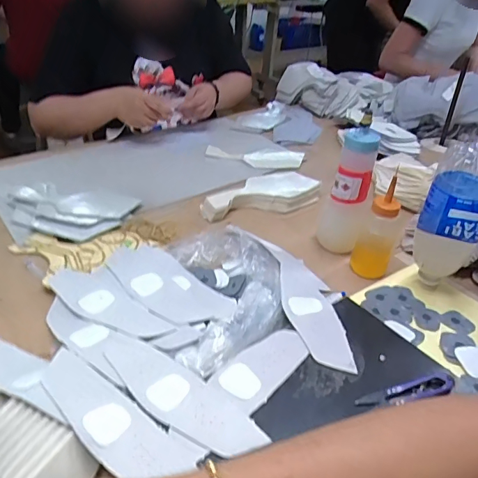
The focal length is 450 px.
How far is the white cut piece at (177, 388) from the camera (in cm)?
43.5
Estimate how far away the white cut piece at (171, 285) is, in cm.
57.7
